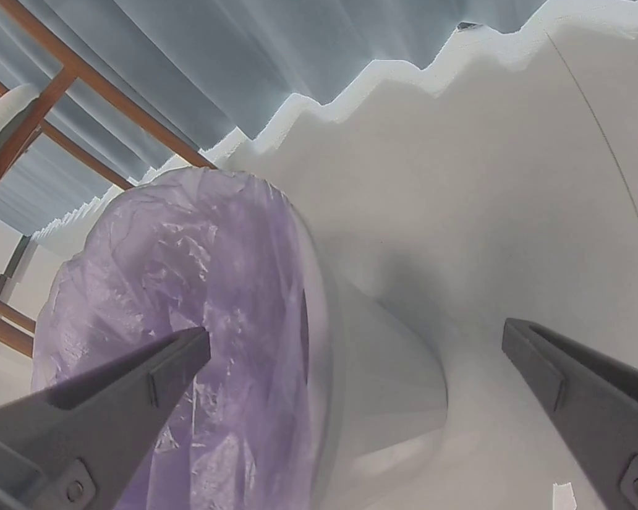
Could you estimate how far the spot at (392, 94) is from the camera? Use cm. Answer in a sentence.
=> The distance from the camera to the spot at (392, 94) is 49.2 centimetres.
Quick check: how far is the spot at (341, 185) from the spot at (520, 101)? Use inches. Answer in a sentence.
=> The actual distance between the spot at (341, 185) and the spot at (520, 101) is close to 11.4 inches.
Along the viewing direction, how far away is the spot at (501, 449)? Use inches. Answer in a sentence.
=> The spot at (501, 449) appears at a camera distance of 9.5 inches.
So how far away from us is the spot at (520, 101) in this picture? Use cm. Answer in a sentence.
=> The distance between the lens and the spot at (520, 101) is 34.4 centimetres.
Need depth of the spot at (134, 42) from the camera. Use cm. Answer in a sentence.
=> Looking through the camera, the spot at (134, 42) is about 51.6 centimetres away.
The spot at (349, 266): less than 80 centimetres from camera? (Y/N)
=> Y
